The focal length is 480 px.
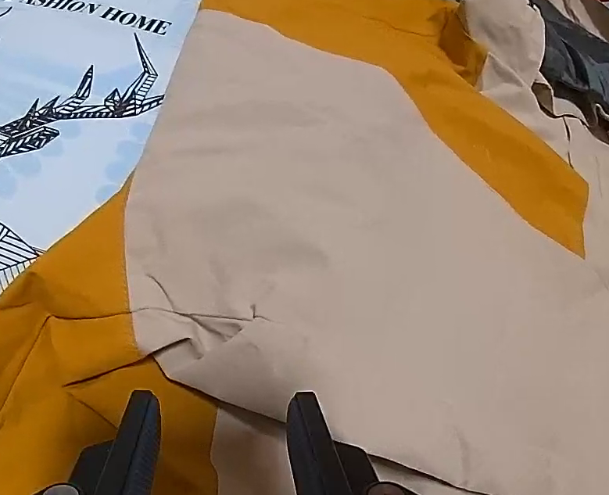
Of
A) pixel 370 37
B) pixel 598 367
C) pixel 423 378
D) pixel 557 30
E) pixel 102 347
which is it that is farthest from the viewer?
pixel 557 30

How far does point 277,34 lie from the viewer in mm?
261

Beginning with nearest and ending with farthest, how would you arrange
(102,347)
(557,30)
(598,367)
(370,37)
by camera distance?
(102,347) < (598,367) < (370,37) < (557,30)

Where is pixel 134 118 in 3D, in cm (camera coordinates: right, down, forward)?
(-8.9, -7.1, 24.0)

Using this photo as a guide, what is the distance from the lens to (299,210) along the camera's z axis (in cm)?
21.7

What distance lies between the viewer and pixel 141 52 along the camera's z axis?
0.262 m

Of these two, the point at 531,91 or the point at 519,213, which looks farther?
the point at 531,91

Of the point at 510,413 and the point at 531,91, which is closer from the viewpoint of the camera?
the point at 510,413

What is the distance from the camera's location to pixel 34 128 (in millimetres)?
222

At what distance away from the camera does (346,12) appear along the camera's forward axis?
0.310m

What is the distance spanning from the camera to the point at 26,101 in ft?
0.745

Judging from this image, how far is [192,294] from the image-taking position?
0.192 m

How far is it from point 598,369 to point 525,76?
0.657 feet

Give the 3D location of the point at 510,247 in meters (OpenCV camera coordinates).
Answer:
(0.118, -0.001, 0.256)

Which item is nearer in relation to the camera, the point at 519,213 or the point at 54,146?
the point at 54,146

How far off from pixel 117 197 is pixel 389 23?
0.240 meters

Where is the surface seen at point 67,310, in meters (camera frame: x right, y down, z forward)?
(-0.096, 0.025, 0.177)

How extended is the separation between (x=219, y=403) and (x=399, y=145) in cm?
15.8

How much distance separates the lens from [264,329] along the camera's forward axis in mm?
191

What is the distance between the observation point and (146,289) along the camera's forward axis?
18.8 cm

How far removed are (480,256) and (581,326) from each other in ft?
0.280

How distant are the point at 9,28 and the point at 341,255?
0.254m

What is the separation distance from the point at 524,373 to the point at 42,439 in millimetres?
227
